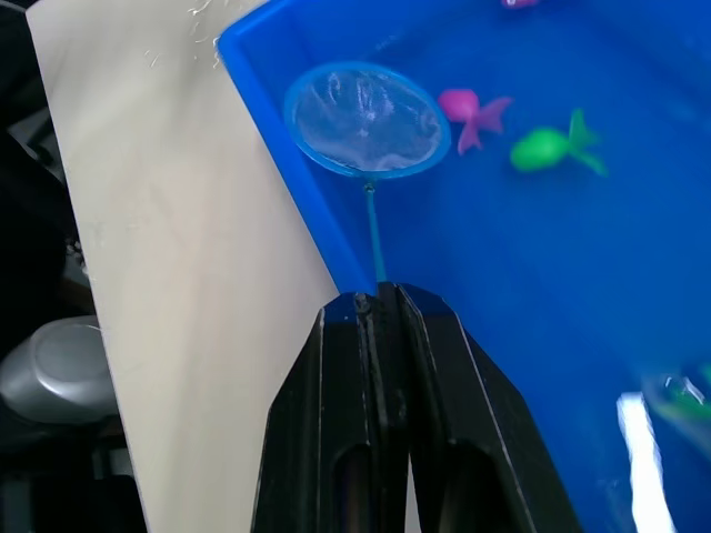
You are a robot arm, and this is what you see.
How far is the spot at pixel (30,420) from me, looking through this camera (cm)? 35.2 cm.
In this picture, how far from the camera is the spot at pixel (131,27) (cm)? It's about 38.3 cm away.
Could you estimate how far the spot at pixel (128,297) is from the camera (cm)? Estimated at 26.2 cm.
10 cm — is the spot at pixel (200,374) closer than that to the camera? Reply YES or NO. NO
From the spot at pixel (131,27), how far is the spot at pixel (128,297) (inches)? Roughly 10.5 in in a straight line.
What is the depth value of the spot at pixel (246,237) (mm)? It's 256 mm away.
